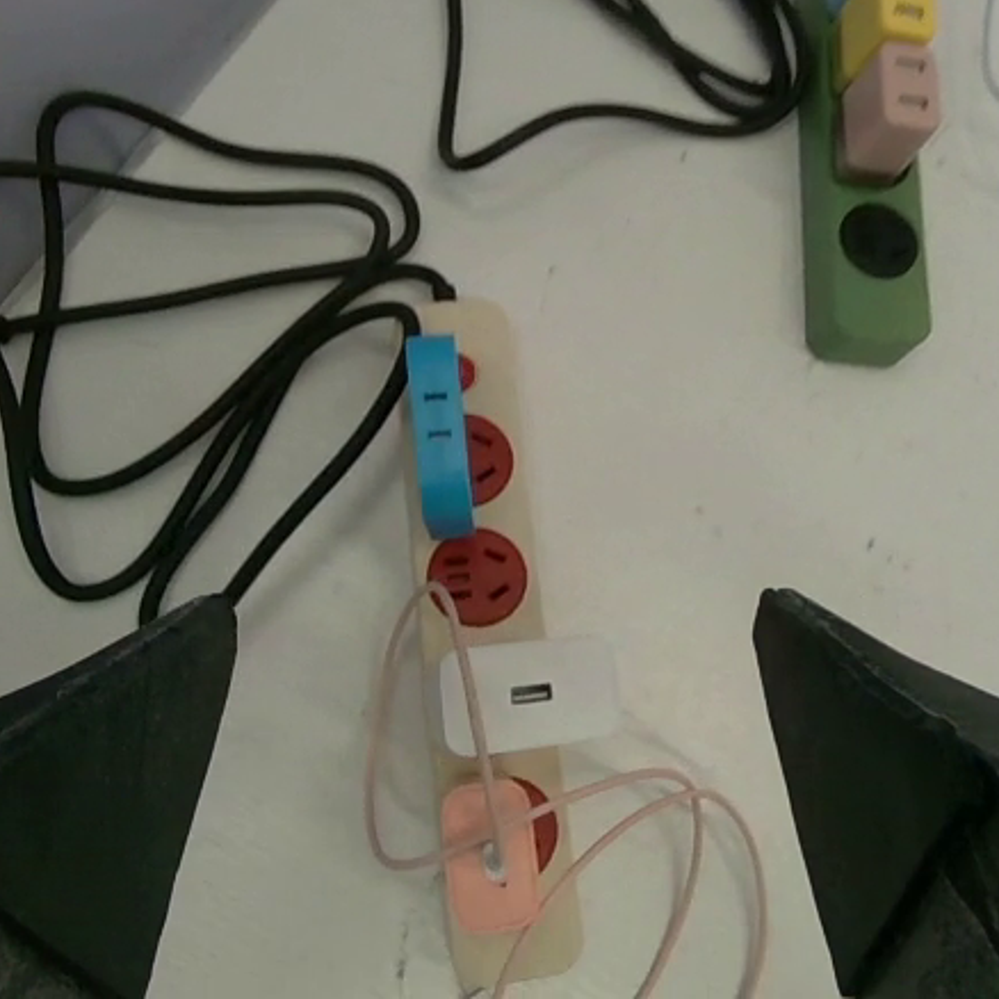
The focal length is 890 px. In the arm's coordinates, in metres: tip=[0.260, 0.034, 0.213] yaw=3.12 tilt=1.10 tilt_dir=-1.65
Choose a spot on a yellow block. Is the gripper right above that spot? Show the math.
Yellow block: at (892, 5)
Going straight down, the gripper lands at: (467, 643)
Offset right in the image ≈ 0.172 m
Offset up in the image ≈ 0.264 m
Image right, in the arm's axes = (cos(yaw), sin(yaw)) = (cos(3.12), sin(3.12)) = (-1.000, 0.022)
Image up, in the arm's axes = (-sin(yaw), cos(yaw)) = (-0.022, -1.000)
Move = offset right · image right + offset up · image up = 0.172 · (-1.000, 0.022) + 0.264 · (-0.022, -1.000) = (-0.178, -0.260) m
New position = tip + move = (0.260, 0.034) + (-0.178, -0.260) = (0.082, -0.226) m
Length of the move = √((-0.178)² + (-0.260)²) = 0.315 m
Lined up (within 0.02 m)? 0.315 ≥ 0.02, so no
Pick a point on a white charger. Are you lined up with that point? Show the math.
White charger: at (548, 689)
Going straight down, the gripper lands at: (467, 643)
Offset right in the image ≈ 0.024 m
Offset up in the image ≈ -0.013 m
Image right, in the arm's axes = (cos(yaw), sin(yaw)) = (cos(3.12), sin(3.12)) = (-1.000, 0.022)
Image up, in the arm's axes = (-sin(yaw), cos(yaw)) = (-0.022, -1.000)
Move = offset right · image right + offset up · image up = 0.024 · (-1.000, 0.022) + (-0.013) · (-0.022, -1.000) = (-0.024, 0.014) m
New position = tip + move = (0.260, 0.034) + (-0.024, 0.014) = (0.236, 0.048) m
Length of the move = √((-0.024)² + 0.014²) = 0.028 m
Lined up (within 0.02 m)? 0.028 ≥ 0.02, so no
